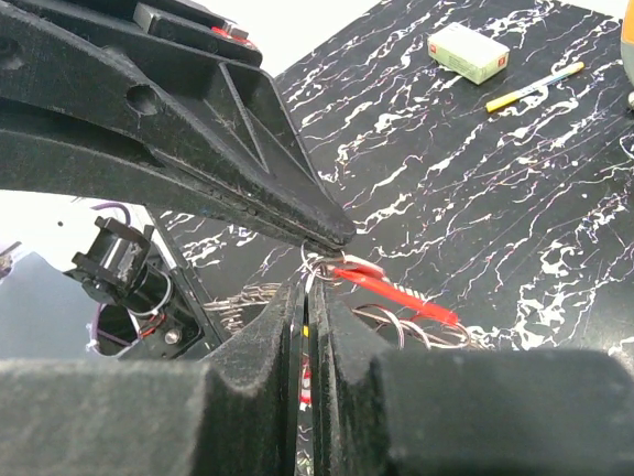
Say whether point [298, 302] is located less than 5 centimetres from the camera that shot this.
no
Say whether point [392, 180] is located less than 40 centimetres from the camera that shot this.
no
Say whether point [496, 54] is located less than 100 centimetres from the camera that shot this.
yes
Say whether point [531, 281] is located less than 100 centimetres from the camera that shot this.
yes
Say whether point [402, 7] is located less than 180 centimetres from the camera that shot this.
yes
Say whether point [34, 96] is located less than 8 centimetres from the camera that shot this.
no
I want to know how far point [246, 175] is from the camera. Measure in centimeters.
13.7 centimetres
How far is point [298, 302] away from point [496, 54]? Measure in centimeters.
60.7 centimetres
